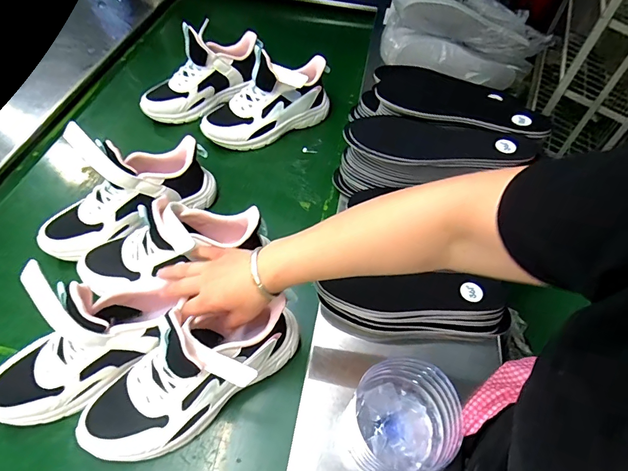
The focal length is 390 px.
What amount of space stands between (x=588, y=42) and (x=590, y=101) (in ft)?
0.82

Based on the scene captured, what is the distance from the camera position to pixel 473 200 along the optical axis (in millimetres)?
273

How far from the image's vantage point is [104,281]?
511 mm

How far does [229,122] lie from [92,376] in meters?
0.48

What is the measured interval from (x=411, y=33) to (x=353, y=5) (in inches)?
15.20

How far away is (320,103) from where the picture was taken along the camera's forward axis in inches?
31.04

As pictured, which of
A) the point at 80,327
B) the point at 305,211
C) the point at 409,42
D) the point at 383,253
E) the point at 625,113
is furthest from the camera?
the point at 625,113

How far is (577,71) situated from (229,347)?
165.1cm

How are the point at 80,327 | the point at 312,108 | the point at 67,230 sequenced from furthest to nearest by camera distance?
the point at 312,108 > the point at 67,230 > the point at 80,327

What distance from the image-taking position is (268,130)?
737 mm

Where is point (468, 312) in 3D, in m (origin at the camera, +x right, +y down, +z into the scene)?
(0.190, 0.094, 0.477)

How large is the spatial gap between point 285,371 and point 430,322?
19.1 cm

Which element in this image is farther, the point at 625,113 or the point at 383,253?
the point at 625,113

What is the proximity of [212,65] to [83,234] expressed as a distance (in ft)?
1.29

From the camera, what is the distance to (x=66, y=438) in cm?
43.8

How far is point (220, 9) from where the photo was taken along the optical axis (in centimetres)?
117.7

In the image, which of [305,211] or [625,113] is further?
[625,113]

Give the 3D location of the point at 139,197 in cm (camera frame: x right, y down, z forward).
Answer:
(-24.8, -5.5, 55.4)

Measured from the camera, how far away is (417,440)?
416mm

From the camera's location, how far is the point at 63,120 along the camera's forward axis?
79.4 cm

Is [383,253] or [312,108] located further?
[312,108]

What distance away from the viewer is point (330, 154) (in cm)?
74.0

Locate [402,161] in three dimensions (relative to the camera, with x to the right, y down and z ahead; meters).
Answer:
(0.119, -0.099, 0.522)
